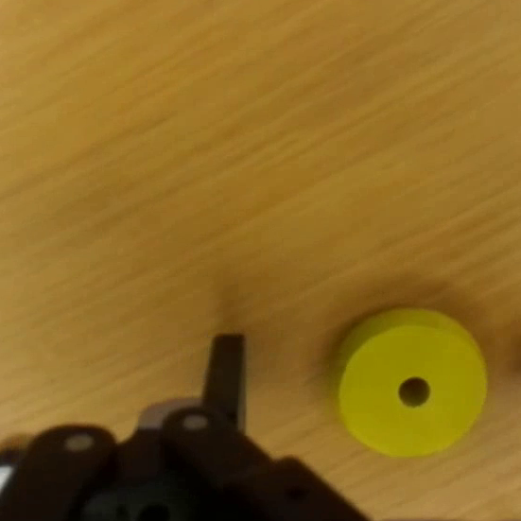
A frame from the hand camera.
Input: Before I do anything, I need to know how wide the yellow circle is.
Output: 0.035 m
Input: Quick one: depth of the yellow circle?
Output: 0.159 m
